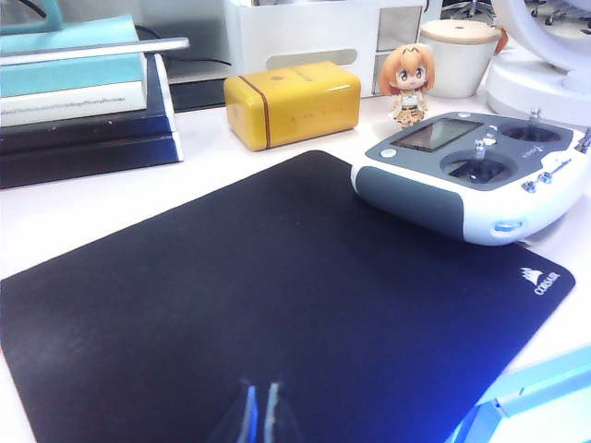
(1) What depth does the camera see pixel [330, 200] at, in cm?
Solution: That's 37.4 cm.
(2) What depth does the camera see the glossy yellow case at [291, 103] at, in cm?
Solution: That's 44.0 cm.
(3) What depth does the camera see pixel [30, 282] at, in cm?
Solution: That's 29.6 cm.
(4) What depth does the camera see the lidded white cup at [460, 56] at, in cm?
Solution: That's 53.4 cm.
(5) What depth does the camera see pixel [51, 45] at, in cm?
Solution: That's 43.0 cm.
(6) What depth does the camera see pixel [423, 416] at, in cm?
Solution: That's 21.7 cm.
